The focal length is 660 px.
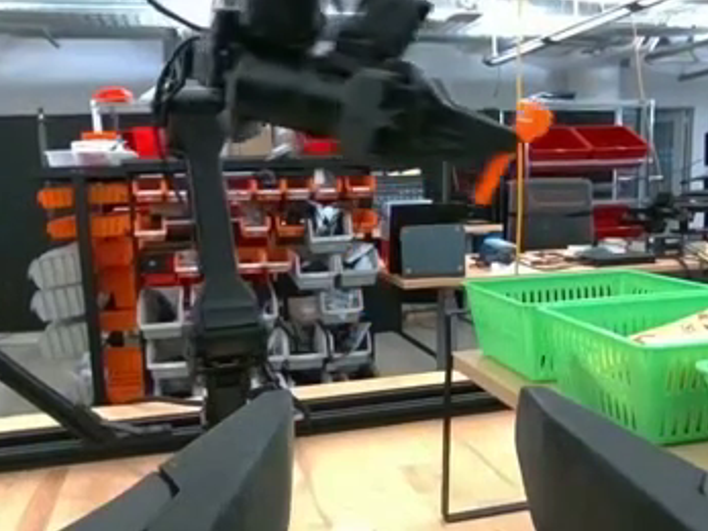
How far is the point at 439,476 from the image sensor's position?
0.637m

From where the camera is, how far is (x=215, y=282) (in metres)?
0.731

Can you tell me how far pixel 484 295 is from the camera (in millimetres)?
487

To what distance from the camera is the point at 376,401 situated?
32.07 inches

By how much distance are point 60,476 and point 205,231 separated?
0.986 ft

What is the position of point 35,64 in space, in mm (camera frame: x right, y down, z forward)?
(-2307, -1453, 4785)

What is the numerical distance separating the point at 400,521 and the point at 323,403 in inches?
10.89

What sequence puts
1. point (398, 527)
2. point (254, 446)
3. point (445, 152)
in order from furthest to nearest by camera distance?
point (398, 527) > point (445, 152) > point (254, 446)

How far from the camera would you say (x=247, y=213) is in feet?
7.585

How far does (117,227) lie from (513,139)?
2185 millimetres

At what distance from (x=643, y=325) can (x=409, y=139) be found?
20.0cm

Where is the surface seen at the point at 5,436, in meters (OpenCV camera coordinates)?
(-0.398, 0.194, 0.731)

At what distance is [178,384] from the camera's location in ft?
7.711

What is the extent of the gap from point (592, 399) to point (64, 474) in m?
0.549

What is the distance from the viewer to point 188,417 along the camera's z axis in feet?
2.509

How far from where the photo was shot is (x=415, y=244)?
7.791ft

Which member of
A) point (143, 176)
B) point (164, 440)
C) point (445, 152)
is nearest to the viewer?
point (445, 152)

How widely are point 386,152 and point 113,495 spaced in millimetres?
429

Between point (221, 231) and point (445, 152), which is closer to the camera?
point (445, 152)

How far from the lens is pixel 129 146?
2.559 metres

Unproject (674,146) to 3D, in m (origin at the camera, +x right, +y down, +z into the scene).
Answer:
(2.553, -0.946, 5.318)

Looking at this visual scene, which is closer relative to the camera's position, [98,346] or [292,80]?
[292,80]

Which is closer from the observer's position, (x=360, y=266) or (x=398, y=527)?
(x=398, y=527)
